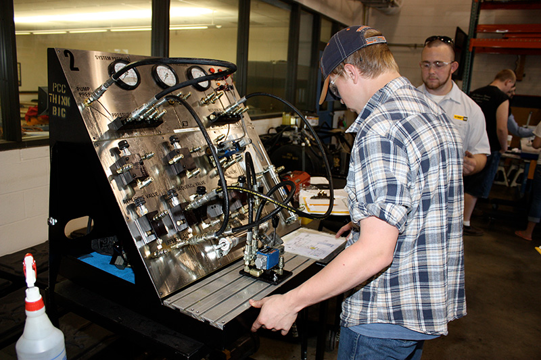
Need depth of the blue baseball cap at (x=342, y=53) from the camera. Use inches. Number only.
53

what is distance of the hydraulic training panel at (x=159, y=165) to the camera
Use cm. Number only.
155

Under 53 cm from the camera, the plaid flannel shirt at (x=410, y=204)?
no

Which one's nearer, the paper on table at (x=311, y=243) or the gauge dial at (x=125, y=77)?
gauge dial

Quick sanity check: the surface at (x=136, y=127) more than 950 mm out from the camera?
yes

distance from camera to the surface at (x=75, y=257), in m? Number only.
1.60

